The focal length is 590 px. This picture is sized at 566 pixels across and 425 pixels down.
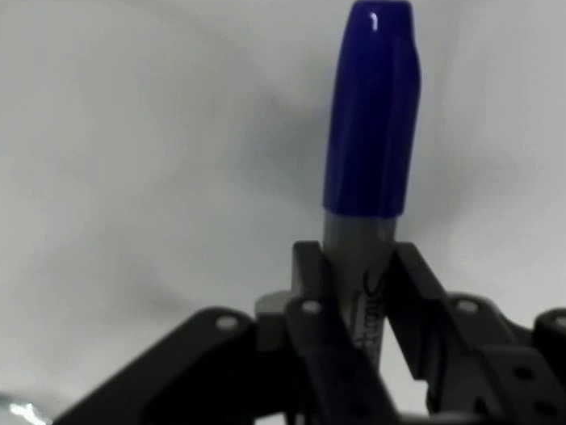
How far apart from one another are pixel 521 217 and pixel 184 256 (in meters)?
0.142

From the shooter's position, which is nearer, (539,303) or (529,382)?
(529,382)

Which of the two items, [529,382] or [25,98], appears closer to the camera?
[529,382]

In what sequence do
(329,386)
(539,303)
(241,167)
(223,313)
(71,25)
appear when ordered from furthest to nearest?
(539,303) → (241,167) → (71,25) → (223,313) → (329,386)

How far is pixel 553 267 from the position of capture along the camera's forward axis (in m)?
0.266

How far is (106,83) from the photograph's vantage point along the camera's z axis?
213mm

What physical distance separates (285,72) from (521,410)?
0.155 m

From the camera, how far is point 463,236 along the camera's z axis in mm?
256

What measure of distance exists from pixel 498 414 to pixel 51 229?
191 mm

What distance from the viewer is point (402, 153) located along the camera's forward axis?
139mm

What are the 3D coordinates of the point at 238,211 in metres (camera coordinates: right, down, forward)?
(-0.018, -0.001, 0.240)

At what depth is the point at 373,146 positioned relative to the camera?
13.7 centimetres

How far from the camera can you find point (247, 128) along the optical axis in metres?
0.226

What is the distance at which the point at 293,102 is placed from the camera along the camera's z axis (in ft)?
0.733

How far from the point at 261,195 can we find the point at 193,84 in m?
0.052

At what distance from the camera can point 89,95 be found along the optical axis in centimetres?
21.4

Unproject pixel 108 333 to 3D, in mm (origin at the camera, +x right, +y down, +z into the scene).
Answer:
(-78, 54, 259)

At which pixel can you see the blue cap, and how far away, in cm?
(375, 102), 13.3 cm
